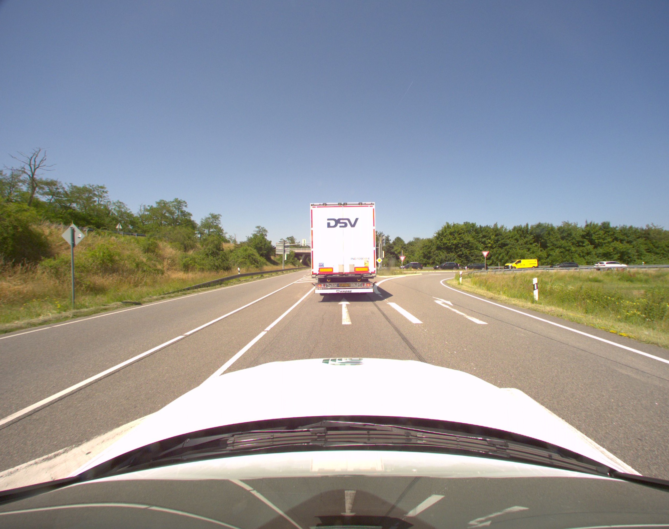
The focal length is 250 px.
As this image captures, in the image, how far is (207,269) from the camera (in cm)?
2677

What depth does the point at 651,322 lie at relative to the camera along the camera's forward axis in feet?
22.0

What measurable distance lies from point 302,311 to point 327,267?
2394 millimetres

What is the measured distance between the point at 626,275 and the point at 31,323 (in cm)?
5394

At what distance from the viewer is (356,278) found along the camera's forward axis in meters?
11.9

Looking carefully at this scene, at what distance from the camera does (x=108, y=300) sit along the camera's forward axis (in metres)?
11.6

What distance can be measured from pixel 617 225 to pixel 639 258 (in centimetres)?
872

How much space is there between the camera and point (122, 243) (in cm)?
2031

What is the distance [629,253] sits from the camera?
5138 centimetres

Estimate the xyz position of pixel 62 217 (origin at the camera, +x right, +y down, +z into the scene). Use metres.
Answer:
(-31.48, -5.13, 28.51)

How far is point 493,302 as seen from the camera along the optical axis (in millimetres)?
9870

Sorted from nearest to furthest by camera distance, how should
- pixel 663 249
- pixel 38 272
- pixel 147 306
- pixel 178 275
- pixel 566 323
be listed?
pixel 566 323
pixel 147 306
pixel 38 272
pixel 178 275
pixel 663 249

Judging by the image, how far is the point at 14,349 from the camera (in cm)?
485

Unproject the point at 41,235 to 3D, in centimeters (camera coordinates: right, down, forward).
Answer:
(-1643, -152, 1381)

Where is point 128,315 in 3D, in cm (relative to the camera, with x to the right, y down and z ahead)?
(-683, 167, 813)

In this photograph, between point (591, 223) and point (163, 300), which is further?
point (591, 223)

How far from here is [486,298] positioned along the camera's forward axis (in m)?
11.1

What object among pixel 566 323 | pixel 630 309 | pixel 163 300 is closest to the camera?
pixel 566 323

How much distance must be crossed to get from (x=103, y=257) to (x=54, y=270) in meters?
3.00

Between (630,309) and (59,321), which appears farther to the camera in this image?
(630,309)

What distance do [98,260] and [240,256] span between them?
73.5 feet

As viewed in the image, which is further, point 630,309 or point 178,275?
point 178,275

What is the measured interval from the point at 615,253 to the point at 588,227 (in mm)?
6964
